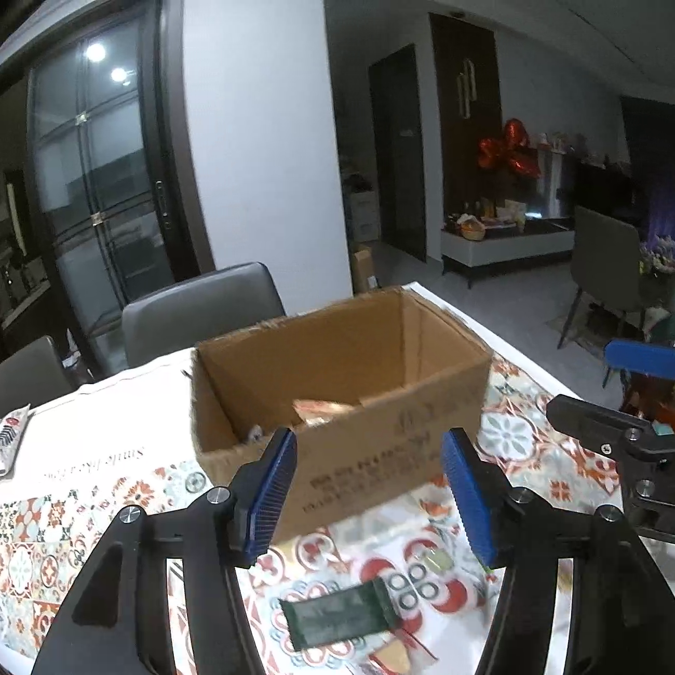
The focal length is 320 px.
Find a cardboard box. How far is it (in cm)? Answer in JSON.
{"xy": [389, 354], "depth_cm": 38.5}
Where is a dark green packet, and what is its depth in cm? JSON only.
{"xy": [360, 610], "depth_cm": 19.7}
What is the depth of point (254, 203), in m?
1.139
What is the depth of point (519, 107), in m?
2.011
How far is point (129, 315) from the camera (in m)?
0.545
